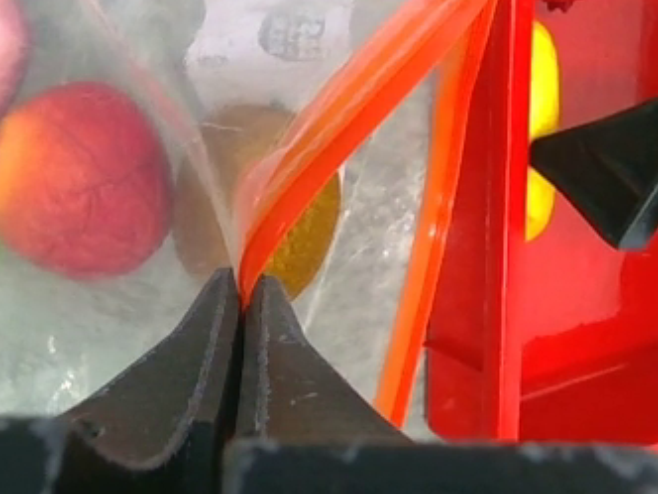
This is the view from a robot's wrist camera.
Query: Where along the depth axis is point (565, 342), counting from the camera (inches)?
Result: Approximately 20.1 inches.
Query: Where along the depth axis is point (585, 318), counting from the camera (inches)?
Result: Approximately 20.3 inches.
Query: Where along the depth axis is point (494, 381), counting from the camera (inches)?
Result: Approximately 14.9 inches.
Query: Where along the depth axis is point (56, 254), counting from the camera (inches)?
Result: Approximately 9.6 inches.
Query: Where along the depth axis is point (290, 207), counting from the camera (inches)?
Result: Approximately 5.1 inches.
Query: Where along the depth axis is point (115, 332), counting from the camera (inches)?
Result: Approximately 13.4 inches.
